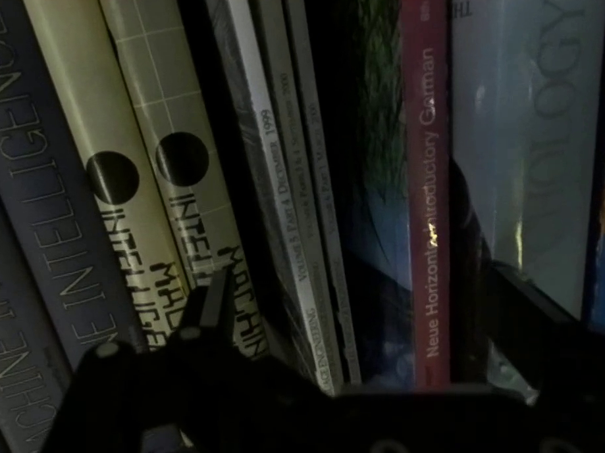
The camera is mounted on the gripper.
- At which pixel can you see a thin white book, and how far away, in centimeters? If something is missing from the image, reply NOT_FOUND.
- (264,118), 14.5 cm
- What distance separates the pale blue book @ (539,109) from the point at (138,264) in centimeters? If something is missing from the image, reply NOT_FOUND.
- 16.9 cm
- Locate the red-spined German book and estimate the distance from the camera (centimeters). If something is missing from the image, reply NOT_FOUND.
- (429,188), 17.2 cm
